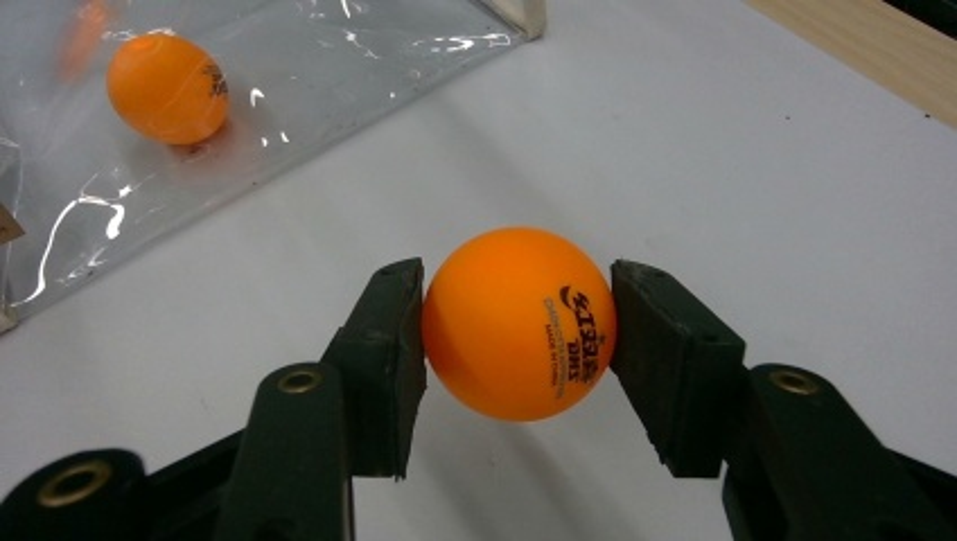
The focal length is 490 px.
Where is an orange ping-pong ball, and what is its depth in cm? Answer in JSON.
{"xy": [520, 323], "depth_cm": 7.4}
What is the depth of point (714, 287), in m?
0.170
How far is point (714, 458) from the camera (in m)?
0.073
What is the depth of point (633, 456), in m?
0.143
